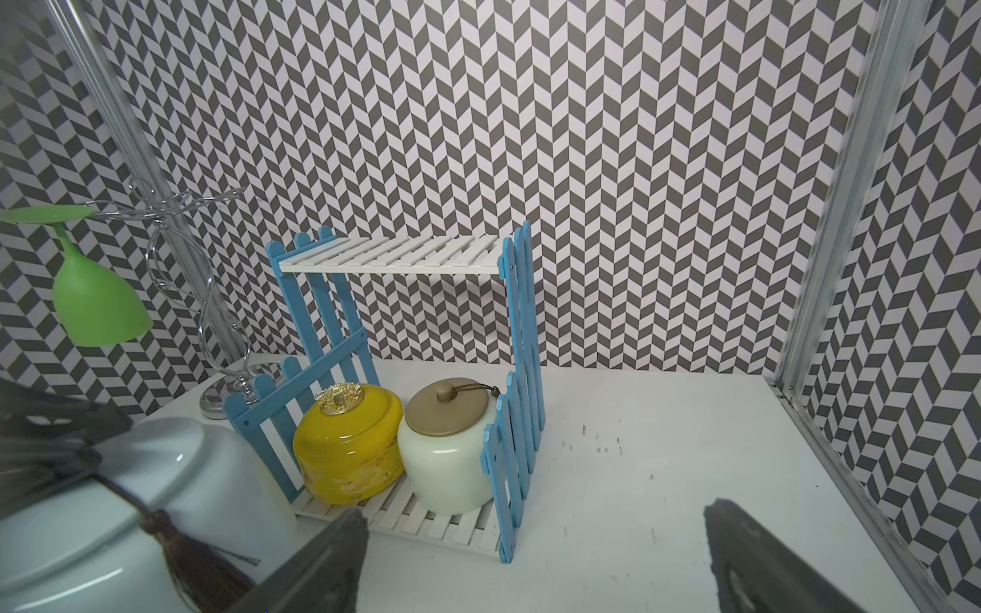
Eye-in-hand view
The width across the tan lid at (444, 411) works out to 6cm.
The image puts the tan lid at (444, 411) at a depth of 38cm.
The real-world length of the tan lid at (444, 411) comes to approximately 10cm.
